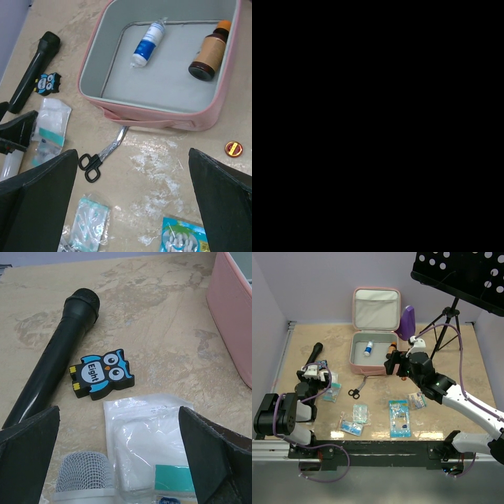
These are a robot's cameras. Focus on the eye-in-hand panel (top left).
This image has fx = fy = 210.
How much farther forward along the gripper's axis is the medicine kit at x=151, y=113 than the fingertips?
roughly 13.7 centimeters

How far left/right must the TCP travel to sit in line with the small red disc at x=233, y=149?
right by 15.8 centimeters

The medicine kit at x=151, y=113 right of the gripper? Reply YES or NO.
YES

